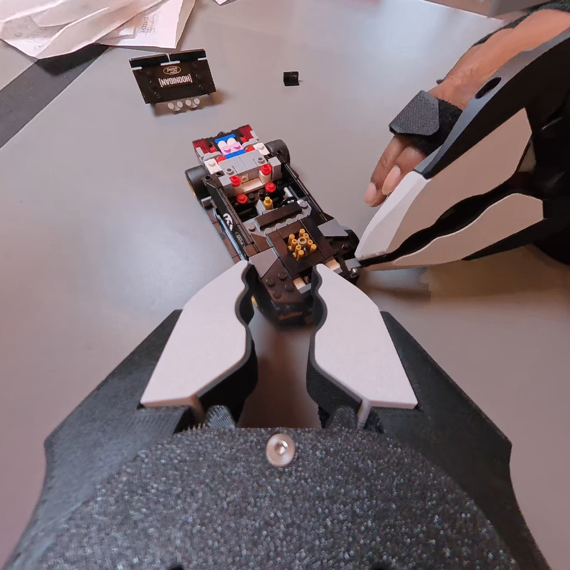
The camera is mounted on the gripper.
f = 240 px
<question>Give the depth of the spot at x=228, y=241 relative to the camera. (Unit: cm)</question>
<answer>Around 17.3 centimeters</answer>
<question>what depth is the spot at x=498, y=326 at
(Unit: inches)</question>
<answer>Around 6.7 inches</answer>
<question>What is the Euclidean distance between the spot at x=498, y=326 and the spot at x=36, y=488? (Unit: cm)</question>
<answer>Around 28.9 centimeters</answer>
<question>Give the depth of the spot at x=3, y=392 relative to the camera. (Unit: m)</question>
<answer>Around 0.133 meters</answer>
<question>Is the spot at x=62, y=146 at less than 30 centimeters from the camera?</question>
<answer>Yes</answer>
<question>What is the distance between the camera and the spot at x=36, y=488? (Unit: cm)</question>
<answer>Around 11.9 centimeters</answer>
